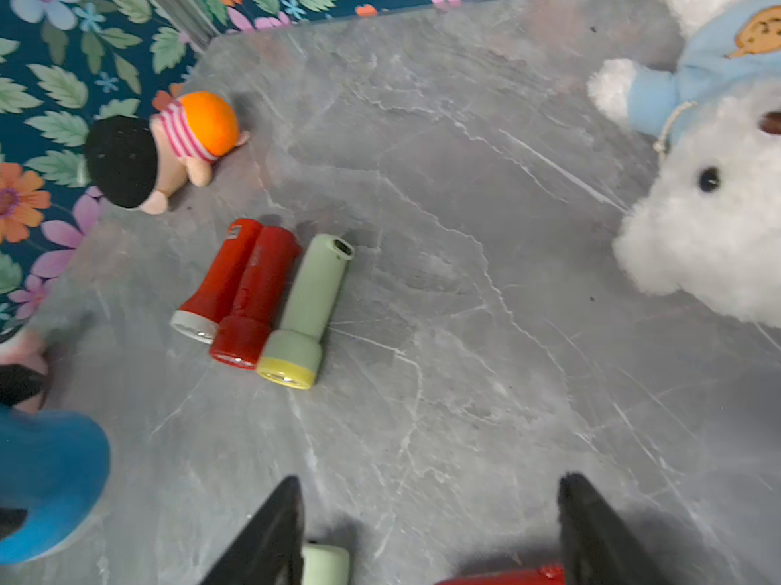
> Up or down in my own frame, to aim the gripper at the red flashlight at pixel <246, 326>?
Down
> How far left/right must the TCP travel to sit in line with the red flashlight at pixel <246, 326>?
Left 0.149 m
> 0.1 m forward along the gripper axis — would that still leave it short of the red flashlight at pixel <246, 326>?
Yes
